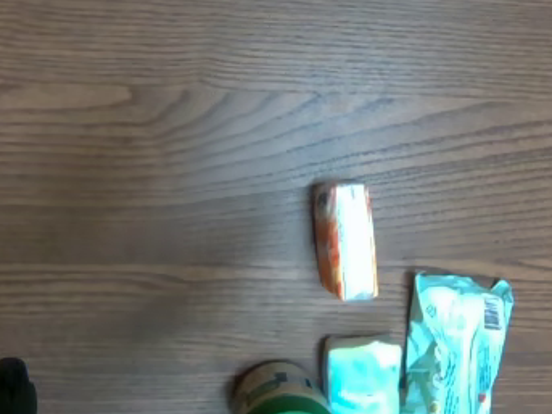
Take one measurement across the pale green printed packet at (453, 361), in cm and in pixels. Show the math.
True span ≈ 6.4 cm
Edges: (405, 356), (498, 367)
Span in the image = √((498 - 405)² + (367 - 356)²) = 94 px
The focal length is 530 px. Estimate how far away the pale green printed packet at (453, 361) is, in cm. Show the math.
Distance from the camera = focal length × true span / span in the image = 530 × 6.4 / 94 = 36.1 cm
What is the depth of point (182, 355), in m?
0.372
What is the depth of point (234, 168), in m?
0.370
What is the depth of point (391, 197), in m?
0.386
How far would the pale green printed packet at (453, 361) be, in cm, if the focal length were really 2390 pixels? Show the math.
Distance from the camera = focal length × true span / span in the image = 2390 × 6.4 / 94 = 162.7 cm
